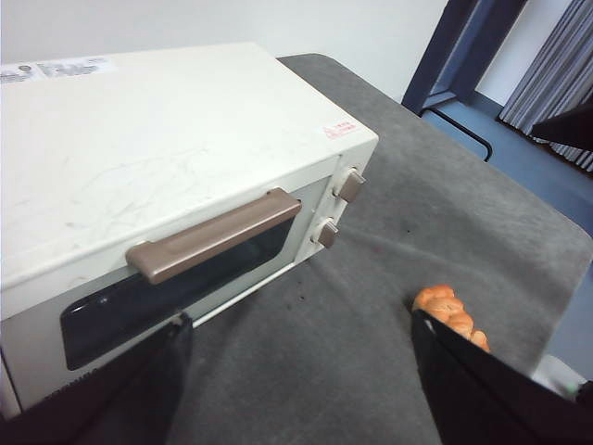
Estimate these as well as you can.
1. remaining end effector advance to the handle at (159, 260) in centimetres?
~13.4cm
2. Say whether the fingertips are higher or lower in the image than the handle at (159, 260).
lower
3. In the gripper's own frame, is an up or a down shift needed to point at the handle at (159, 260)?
down
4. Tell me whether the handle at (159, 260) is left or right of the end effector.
left
